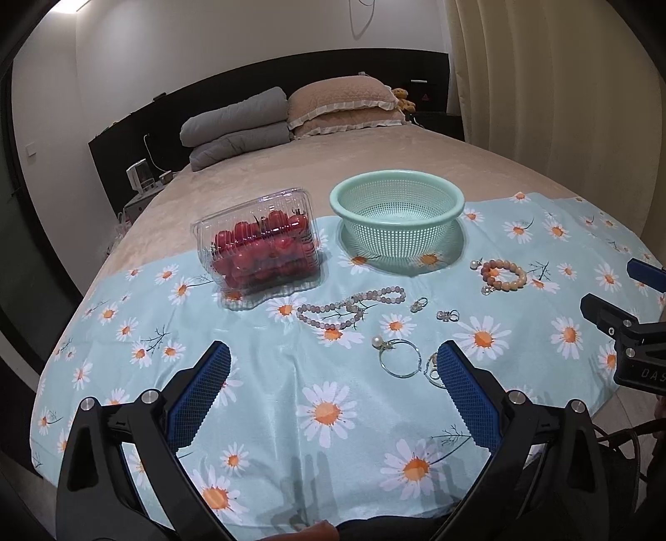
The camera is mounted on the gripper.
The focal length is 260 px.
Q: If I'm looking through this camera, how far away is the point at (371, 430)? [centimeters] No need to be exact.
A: about 19 cm
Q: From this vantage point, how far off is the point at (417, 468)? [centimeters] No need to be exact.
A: about 16 cm
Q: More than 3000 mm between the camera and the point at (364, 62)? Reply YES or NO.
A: NO
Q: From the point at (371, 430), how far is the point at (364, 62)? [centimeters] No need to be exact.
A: about 204 cm
